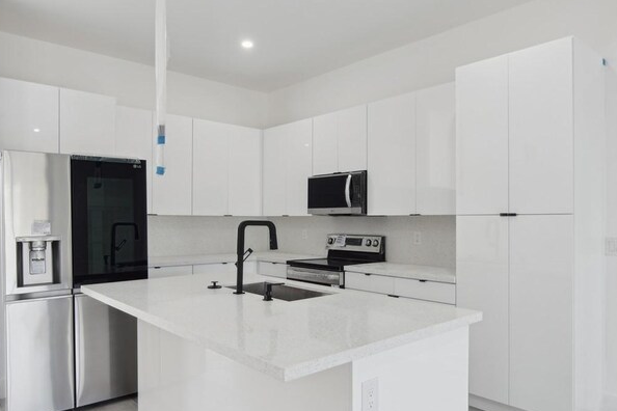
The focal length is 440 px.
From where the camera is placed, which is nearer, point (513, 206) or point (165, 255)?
point (513, 206)

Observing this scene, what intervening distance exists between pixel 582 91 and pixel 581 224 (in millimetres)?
798

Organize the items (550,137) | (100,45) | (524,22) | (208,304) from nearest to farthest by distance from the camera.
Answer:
(208,304) < (550,137) < (524,22) < (100,45)

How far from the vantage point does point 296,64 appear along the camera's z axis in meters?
4.65

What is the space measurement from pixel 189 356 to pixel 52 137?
2395mm

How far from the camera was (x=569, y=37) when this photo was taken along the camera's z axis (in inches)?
104

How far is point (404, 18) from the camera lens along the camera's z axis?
11.7ft

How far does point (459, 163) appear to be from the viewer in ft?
10.3

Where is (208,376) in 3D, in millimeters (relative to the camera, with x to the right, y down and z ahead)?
(-471, 803, 2053)

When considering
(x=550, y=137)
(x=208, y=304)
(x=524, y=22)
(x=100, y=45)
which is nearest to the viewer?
(x=208, y=304)

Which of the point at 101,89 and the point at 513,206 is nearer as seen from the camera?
the point at 513,206

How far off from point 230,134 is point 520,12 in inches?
117

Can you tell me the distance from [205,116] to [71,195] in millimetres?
2407

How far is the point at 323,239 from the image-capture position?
16.1ft

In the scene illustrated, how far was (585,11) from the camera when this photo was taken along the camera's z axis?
10.0 ft

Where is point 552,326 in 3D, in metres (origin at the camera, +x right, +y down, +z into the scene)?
(1.46, 0.72, 2.66)

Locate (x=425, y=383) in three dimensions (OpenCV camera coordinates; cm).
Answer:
(44, 67, 167)

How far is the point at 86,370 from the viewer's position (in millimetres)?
2949

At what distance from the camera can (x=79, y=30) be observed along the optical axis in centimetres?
376

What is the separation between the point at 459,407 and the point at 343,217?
2981 mm

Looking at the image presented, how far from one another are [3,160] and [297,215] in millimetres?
2673

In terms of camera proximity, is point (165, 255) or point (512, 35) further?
point (165, 255)

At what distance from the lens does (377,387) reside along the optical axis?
4.83 ft
